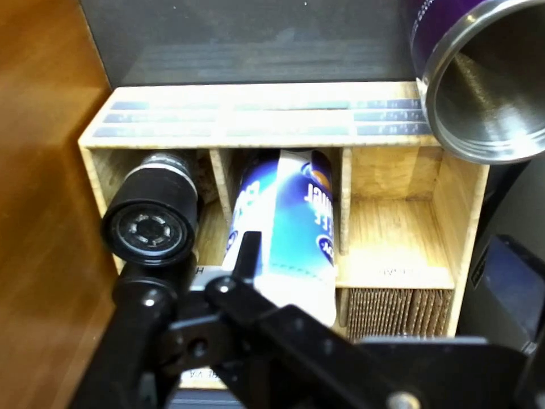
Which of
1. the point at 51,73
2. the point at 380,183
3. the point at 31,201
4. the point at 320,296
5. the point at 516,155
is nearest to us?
the point at 516,155

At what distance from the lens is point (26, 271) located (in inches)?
10.78

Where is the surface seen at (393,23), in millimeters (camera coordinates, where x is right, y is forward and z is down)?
(93, 314, -139)

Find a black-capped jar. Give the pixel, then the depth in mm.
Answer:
[149,227], 280 mm

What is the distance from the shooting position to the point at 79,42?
33.1 cm

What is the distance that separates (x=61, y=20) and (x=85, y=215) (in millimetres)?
144

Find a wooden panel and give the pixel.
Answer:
(10, 199)

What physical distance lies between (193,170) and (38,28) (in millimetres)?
135

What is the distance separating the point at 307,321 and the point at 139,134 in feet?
0.849

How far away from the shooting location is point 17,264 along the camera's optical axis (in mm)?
265

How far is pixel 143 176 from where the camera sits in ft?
0.923

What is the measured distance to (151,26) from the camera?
339 millimetres

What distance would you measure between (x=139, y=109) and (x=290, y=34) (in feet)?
0.441

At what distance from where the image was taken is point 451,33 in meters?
0.167

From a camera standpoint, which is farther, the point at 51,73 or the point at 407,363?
the point at 51,73

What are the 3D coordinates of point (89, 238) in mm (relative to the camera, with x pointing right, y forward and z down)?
(-147, 348, 27)

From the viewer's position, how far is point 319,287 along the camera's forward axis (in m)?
0.249

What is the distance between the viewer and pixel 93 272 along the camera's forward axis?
0.354 meters

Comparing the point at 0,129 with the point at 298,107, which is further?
the point at 298,107
